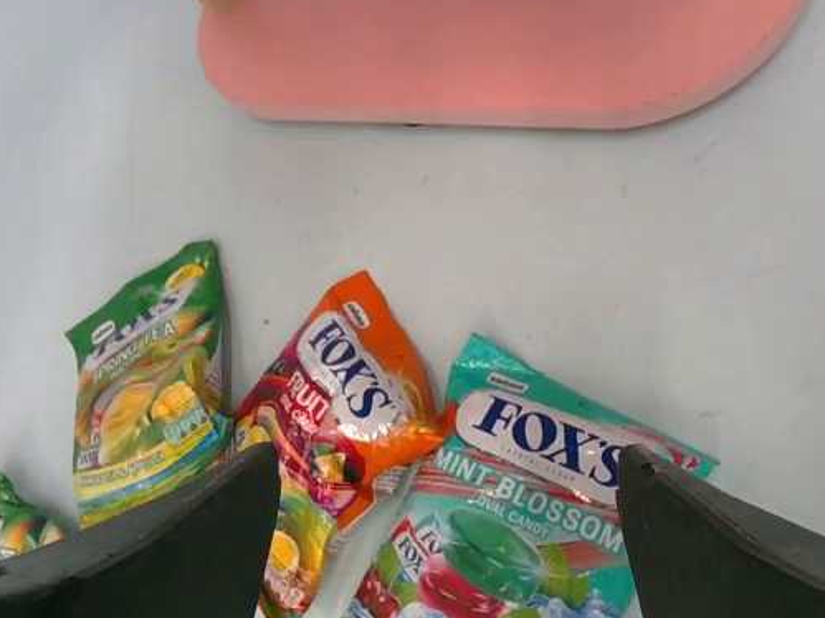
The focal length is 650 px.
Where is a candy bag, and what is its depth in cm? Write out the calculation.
Pixel: (496, 594)
Endpoints: (403, 507), (625, 608)
Size in the image = sqrt((625 - 403)^2 + (608 - 507)^2) = 244 px
Actual size: about 11.2 cm
Distance from the camera = focal length * actual size / size in the image = 650 * 11.2 / 244 = 29.8 cm
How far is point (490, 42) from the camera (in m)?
0.36
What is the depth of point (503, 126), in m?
0.38
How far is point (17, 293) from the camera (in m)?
0.51
